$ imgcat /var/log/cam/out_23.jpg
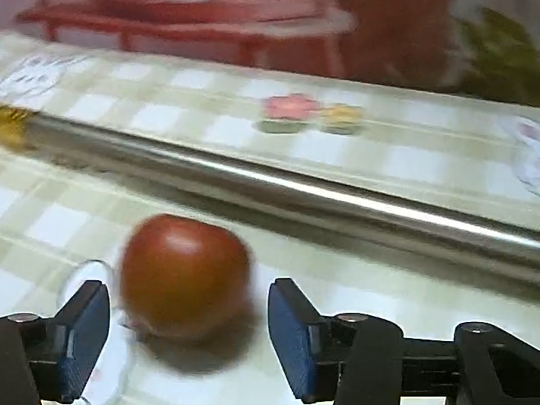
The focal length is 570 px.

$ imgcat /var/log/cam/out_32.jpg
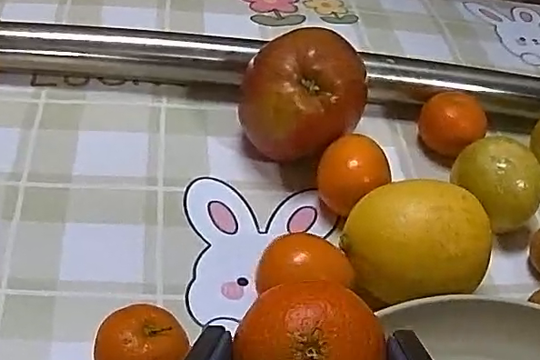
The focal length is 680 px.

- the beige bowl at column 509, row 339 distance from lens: 26.9 cm
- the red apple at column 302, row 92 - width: 6.6 cm
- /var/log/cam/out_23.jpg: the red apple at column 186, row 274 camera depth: 24.9 cm
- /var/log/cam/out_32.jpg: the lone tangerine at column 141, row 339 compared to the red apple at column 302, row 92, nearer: the lone tangerine
